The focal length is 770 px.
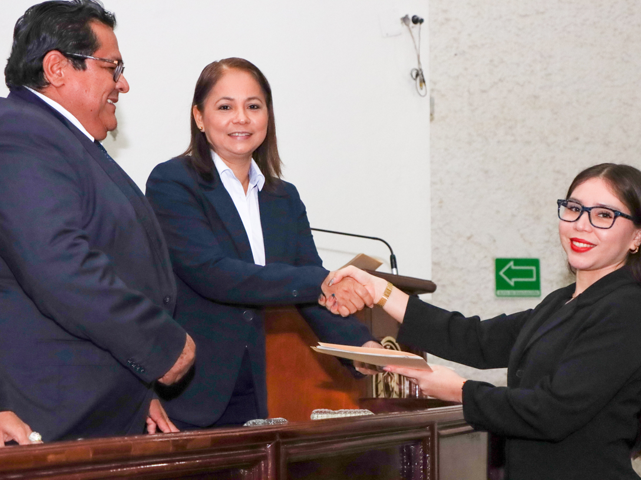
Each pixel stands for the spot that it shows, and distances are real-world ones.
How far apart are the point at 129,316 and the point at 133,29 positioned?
2633 mm

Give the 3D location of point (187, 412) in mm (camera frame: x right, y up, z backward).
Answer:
(-374, -485, -2158)

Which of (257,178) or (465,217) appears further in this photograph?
(465,217)

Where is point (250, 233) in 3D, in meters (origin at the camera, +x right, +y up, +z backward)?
(-0.23, 0.02, -2.49)

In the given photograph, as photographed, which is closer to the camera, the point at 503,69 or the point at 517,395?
the point at 517,395

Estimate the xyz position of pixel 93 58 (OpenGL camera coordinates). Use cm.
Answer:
(-59, 47, -198)

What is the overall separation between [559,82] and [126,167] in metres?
3.07

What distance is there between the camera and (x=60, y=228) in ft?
5.36

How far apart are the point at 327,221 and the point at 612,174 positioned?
8.99ft

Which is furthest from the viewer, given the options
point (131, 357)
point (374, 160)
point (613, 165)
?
point (374, 160)

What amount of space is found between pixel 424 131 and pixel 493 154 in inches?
21.0

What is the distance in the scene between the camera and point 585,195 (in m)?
1.94

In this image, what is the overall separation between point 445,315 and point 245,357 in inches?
24.5

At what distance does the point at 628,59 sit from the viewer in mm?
5400

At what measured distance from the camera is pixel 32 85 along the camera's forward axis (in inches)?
76.1

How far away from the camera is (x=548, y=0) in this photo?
5.28 meters

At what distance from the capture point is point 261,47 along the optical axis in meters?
4.38

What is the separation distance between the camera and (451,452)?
2.05 m

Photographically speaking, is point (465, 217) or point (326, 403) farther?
point (465, 217)

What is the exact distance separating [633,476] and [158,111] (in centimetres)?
299

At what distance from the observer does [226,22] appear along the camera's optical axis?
13.9 ft

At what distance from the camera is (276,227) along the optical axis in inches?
99.5

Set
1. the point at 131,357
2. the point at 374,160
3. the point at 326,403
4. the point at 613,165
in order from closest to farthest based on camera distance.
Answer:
the point at 131,357
the point at 613,165
the point at 326,403
the point at 374,160
